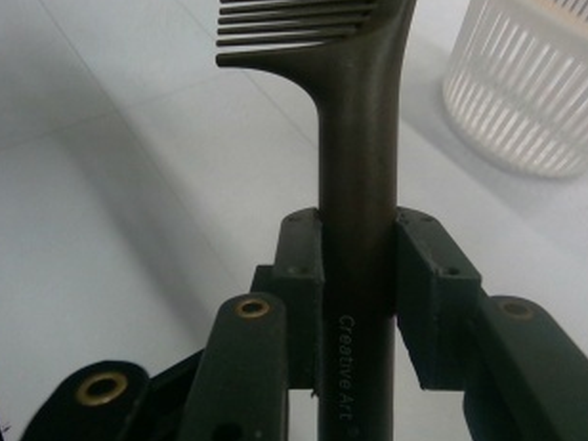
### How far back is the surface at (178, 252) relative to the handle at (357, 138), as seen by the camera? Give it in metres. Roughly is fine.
0.13 m

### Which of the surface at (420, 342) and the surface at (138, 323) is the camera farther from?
the surface at (138, 323)

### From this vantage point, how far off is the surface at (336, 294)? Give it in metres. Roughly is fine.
0.09 m

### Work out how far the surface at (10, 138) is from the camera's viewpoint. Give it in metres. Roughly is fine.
0.25 m

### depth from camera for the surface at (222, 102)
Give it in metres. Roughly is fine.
0.29 m

